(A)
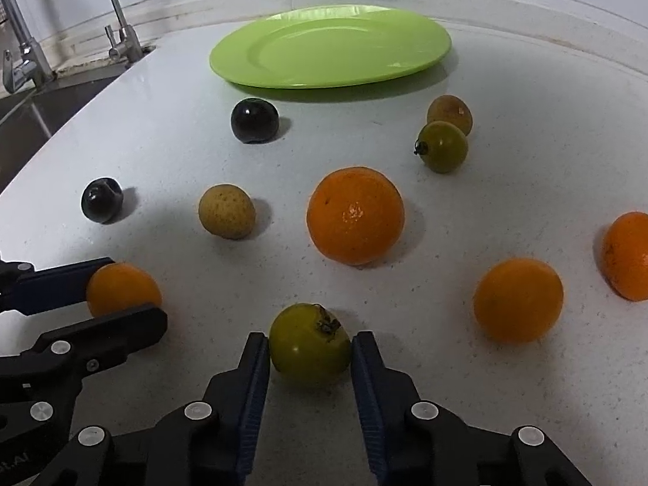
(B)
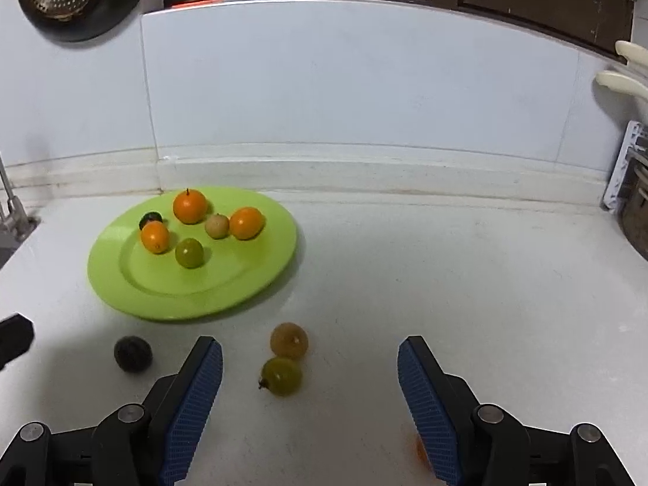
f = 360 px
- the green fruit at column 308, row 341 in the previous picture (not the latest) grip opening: 2.7 cm.
